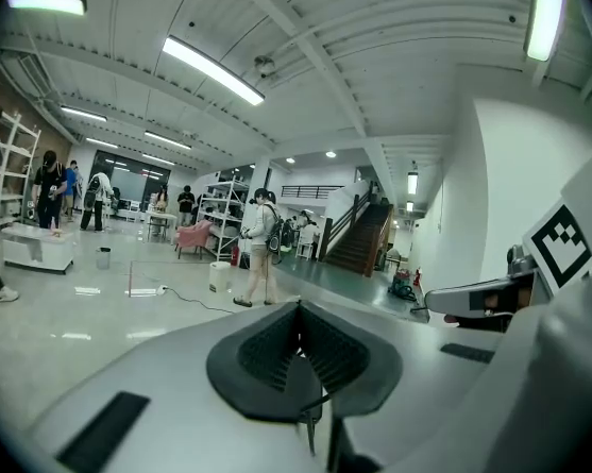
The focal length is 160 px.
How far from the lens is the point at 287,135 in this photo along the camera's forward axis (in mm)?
2852

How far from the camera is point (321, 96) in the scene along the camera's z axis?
1.654 metres

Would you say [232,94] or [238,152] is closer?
[232,94]

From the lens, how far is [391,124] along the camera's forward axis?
1834 millimetres

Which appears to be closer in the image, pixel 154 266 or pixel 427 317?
pixel 427 317

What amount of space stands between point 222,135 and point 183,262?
9.683ft

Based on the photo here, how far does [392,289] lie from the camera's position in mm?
2673

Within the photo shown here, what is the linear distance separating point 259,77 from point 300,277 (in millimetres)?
3063

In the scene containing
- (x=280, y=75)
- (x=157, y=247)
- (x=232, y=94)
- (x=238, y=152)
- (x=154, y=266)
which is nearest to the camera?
(x=280, y=75)

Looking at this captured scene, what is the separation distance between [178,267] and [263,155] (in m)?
3.025

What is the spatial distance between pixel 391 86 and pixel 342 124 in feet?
3.483

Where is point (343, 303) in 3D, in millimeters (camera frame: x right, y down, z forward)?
(693, 987, 2229)

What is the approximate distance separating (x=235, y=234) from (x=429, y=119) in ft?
13.991

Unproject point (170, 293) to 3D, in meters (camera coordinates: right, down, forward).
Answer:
(-1.578, 0.755, 1.695)

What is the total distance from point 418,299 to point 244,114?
443.3cm

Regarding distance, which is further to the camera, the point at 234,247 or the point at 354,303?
the point at 234,247

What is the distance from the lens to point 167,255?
2.878 metres

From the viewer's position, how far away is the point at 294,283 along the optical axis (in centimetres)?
279.7

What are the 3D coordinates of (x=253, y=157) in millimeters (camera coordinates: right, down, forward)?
(-1111, -2033, 3802)

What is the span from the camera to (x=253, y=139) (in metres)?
2.842

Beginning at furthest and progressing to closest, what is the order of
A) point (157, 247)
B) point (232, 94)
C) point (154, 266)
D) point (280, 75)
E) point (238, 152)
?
point (238, 152) > point (157, 247) > point (154, 266) > point (232, 94) > point (280, 75)

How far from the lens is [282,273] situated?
2997mm

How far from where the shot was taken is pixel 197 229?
10.547 feet
